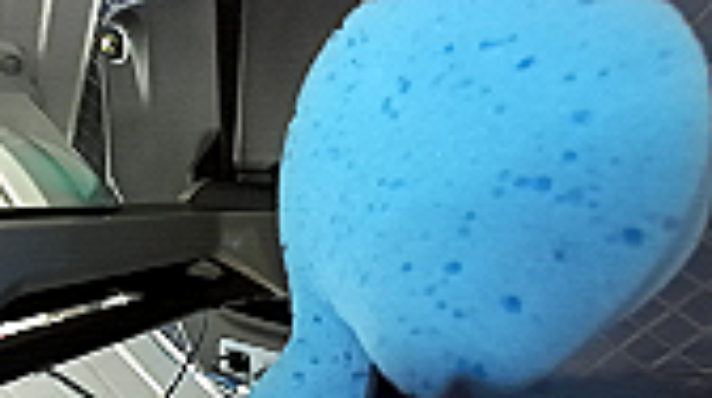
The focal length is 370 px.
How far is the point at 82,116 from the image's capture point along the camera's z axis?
3.425 feet

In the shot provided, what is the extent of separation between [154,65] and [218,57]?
0.11 m

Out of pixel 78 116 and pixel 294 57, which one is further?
pixel 78 116

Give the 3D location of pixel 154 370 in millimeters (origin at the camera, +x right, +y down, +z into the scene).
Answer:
(-536, 472, 1035)

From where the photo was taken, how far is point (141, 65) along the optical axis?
50.2 cm

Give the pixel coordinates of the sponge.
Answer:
(476, 192)

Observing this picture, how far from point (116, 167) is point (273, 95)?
0.935 ft

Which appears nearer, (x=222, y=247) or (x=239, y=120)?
(x=222, y=247)

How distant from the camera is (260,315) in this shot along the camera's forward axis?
45.6 cm

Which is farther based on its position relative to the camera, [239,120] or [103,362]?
[103,362]

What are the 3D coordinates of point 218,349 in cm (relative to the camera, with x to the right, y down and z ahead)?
(-17.8, 20.5, 51.6)

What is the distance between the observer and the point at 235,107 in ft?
1.56

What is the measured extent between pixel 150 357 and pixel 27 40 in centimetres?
86.4

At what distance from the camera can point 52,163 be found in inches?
24.21

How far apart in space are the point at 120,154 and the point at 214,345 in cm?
31.3

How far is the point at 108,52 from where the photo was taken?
0.51 m

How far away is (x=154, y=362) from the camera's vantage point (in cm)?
104.9

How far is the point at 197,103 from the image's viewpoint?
47.0 cm
